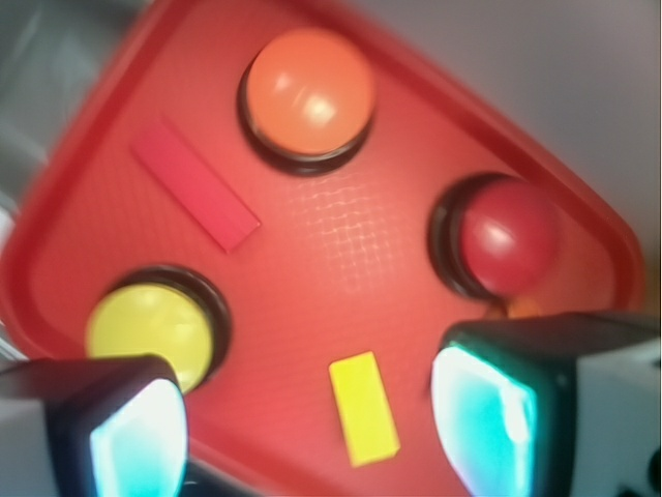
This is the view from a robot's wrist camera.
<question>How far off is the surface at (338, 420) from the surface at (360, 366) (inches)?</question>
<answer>About 1.7 in.</answer>
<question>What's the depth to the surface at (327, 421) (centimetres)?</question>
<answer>About 23.5 cm.</answer>
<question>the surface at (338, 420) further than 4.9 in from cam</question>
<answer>Yes.</answer>
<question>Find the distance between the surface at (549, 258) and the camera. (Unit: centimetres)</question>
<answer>About 20.6 cm.</answer>
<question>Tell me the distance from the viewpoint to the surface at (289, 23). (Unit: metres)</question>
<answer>About 0.222 m.</answer>
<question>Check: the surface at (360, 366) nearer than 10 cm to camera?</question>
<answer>No.</answer>
